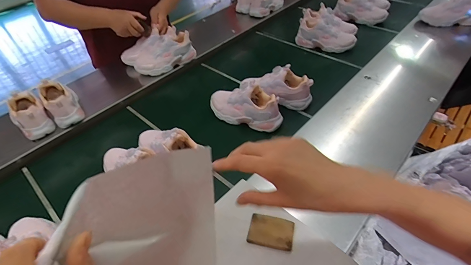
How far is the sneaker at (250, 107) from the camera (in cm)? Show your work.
Edges: (210, 98), (283, 117)
True size across the line of sight ≈ 21.1 cm
Size in pixels = √((283 − 210)² + (117 − 98)²) = 75 px
Focal length ≈ 280 px
Depth = focal length × true size / size in pixels = 280 × 21.1 / 75 = 78.8 cm
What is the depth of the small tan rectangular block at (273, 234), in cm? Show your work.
Edges: (249, 227), (293, 237)
True size across the line of sight ≈ 7.6 cm
Size in pixels = √((293 − 249)² + (237 − 227)²) = 45 px
Depth = focal length × true size / size in pixels = 280 × 7.6 / 45 = 47.3 cm
